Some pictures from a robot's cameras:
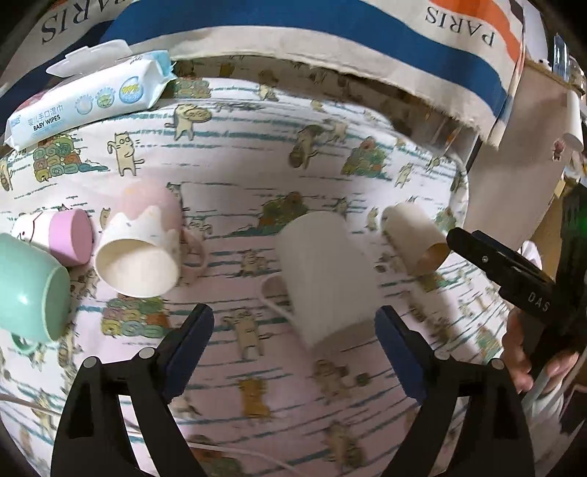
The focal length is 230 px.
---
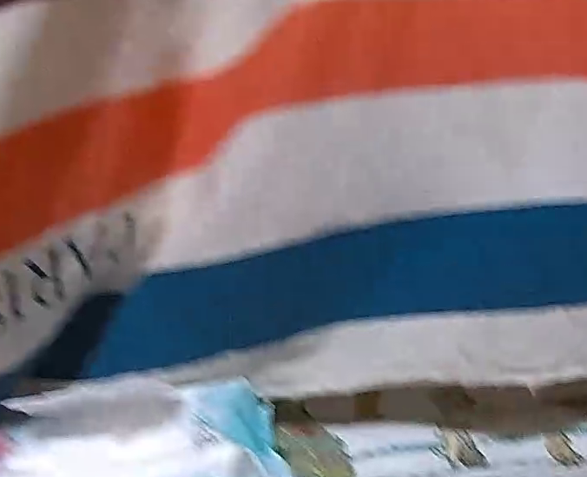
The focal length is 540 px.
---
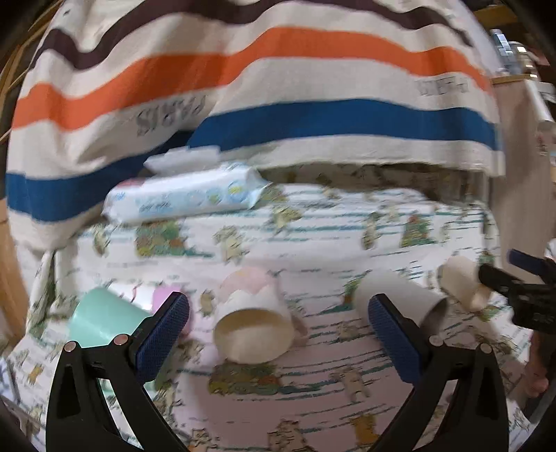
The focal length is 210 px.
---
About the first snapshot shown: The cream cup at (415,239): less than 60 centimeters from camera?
Yes.
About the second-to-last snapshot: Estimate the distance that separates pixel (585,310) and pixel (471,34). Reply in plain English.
About 18.4 centimeters, straight-line.
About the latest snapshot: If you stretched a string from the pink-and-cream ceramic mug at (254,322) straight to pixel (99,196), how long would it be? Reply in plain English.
Approximately 26.6 centimeters.
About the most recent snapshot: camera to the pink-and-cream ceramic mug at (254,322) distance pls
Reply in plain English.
19.5 centimeters, roughly.
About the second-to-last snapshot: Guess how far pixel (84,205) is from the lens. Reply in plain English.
It's roughly 29.8 centimeters from the lens.
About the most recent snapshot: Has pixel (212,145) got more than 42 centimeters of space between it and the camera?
No.
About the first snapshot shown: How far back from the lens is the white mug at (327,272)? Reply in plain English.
I'd say 17.1 centimeters.
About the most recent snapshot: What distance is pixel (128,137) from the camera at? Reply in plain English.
Depth: 20.7 centimeters.
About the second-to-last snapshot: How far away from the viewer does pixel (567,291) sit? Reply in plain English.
It's 28.6 centimeters away.
